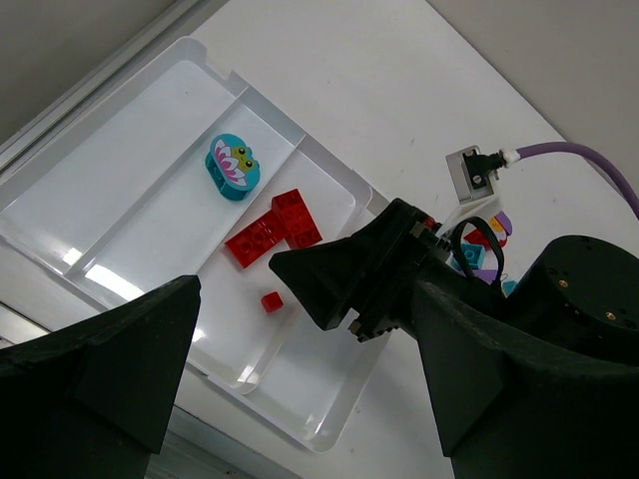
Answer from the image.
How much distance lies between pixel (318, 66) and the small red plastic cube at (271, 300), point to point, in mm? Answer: 317 mm.
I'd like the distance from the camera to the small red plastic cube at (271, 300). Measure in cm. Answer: 39.6 cm.
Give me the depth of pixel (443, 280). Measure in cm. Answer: 25.7 cm.
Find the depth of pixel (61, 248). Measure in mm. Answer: 338 mm.
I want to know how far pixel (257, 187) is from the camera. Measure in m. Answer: 0.428 m.
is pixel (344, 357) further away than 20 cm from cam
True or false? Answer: True.
